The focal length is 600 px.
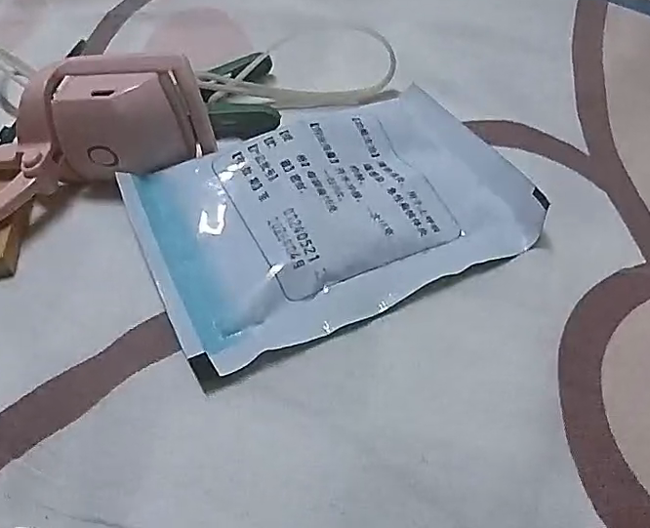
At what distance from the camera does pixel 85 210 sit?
0.16 metres

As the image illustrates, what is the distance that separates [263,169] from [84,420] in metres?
0.07

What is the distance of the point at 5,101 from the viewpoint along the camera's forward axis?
203 millimetres

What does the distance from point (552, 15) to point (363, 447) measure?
0.18 meters

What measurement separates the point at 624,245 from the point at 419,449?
0.284 ft

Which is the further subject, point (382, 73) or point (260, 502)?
point (382, 73)

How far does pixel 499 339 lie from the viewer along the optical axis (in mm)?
130

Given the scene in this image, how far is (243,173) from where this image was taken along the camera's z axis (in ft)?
0.50

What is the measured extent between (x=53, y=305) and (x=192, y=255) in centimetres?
3.7

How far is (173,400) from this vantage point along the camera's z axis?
0.390 feet

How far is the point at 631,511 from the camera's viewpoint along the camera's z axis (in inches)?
3.96

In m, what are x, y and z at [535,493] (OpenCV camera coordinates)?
(0.041, 0.043, 0.104)

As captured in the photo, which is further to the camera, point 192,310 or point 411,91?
point 411,91

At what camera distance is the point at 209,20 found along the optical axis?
216 millimetres

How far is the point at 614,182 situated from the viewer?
17.0cm

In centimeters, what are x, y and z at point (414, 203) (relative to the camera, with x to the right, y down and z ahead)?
(2.3, -1.6, 15.4)

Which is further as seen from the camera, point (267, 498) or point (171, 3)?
point (171, 3)

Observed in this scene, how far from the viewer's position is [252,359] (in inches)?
4.94

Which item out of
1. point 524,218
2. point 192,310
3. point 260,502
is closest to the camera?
point 260,502

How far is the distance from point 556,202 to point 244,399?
4.06 inches

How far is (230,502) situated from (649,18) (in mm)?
230

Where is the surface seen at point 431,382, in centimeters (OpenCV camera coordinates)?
(2.2, 2.4, 12.3)

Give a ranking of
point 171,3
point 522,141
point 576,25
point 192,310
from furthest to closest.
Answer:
point 171,3 > point 576,25 > point 522,141 > point 192,310
